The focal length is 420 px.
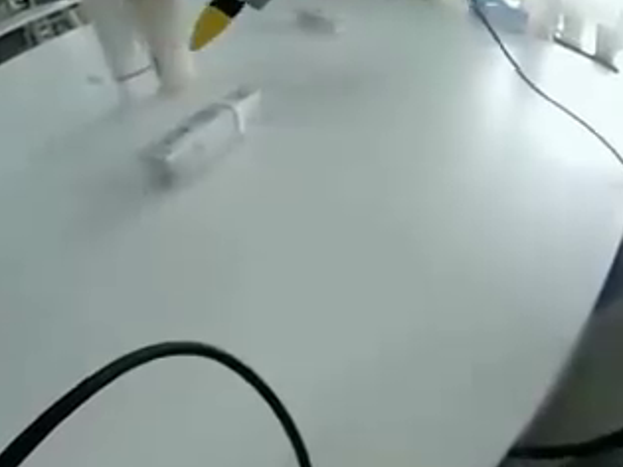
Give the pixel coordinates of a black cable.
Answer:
(46,430)

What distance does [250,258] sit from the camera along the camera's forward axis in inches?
8.93

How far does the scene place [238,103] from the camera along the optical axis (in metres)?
0.323

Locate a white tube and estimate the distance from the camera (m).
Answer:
(200, 133), 0.286 m

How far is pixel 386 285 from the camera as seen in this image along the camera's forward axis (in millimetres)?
214

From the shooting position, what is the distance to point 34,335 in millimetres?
186

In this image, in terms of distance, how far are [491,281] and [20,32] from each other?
117.42 inches

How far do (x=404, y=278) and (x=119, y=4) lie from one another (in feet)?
1.159

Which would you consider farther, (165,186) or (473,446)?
(165,186)

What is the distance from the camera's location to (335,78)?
42.6 cm

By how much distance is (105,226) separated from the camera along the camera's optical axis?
251 millimetres

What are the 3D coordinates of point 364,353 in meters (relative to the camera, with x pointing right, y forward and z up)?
(0.025, 0.184, -0.053)

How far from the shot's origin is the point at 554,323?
200 millimetres

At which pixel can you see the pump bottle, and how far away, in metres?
(169, 18), 0.374 metres

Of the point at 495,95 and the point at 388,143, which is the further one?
the point at 495,95

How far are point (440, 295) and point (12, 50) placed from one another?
10.099 ft

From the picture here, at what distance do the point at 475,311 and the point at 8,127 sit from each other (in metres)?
0.533

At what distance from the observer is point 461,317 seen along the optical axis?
201 millimetres

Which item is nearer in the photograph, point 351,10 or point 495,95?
point 495,95

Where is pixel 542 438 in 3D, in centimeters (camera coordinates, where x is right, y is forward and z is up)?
(11.1, 15.3, -8.1)
